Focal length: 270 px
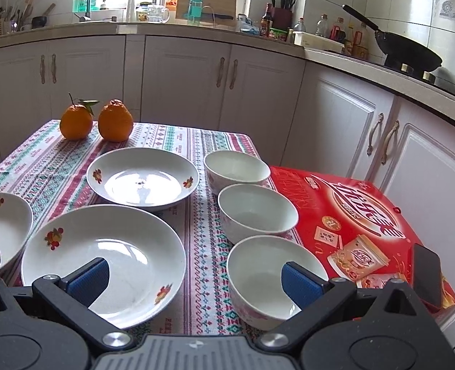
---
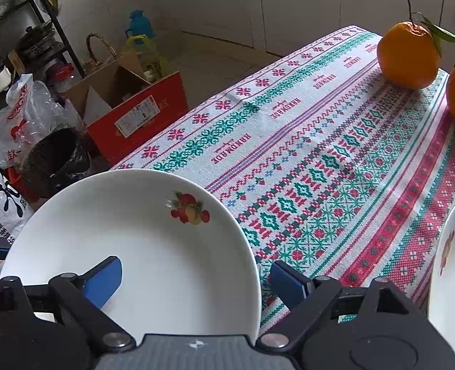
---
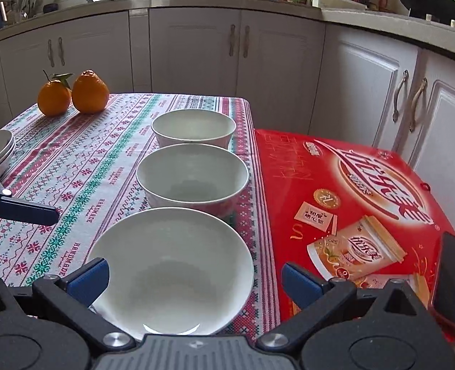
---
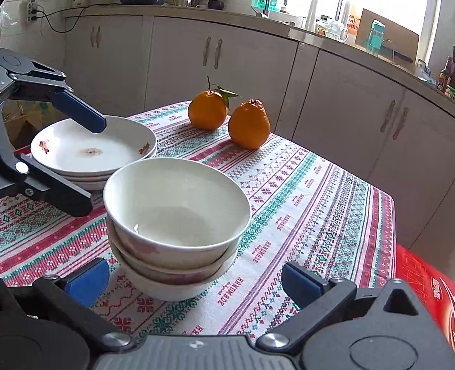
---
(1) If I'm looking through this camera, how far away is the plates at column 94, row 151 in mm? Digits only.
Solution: 386
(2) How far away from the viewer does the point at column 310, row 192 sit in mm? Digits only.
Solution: 446
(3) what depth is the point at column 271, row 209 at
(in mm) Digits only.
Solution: 377
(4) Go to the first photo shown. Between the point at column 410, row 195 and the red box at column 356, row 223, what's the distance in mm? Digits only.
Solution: 296
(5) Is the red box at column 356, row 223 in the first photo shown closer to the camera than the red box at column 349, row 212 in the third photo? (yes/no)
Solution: no
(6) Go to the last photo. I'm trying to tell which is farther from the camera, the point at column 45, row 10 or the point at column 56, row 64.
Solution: point at column 56, row 64
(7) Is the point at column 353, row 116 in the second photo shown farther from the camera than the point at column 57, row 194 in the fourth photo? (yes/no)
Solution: yes
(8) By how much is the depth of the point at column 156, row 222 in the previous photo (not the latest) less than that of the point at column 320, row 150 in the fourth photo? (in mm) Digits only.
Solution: 915
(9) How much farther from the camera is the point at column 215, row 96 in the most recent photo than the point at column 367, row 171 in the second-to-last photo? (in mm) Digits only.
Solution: 99
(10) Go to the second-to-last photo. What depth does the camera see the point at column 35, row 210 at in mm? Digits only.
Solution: 164
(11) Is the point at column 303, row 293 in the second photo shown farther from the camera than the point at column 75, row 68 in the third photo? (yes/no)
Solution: no
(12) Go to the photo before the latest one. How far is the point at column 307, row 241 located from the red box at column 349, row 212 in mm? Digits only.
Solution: 90
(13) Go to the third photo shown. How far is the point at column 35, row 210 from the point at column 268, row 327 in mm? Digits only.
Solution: 201
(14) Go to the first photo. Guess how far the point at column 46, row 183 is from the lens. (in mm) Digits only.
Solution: 389
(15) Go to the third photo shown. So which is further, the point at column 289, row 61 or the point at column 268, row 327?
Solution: point at column 289, row 61
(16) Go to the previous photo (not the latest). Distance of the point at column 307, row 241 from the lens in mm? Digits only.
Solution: 288
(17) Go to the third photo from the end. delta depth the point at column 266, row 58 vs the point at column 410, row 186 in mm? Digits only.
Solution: 1051
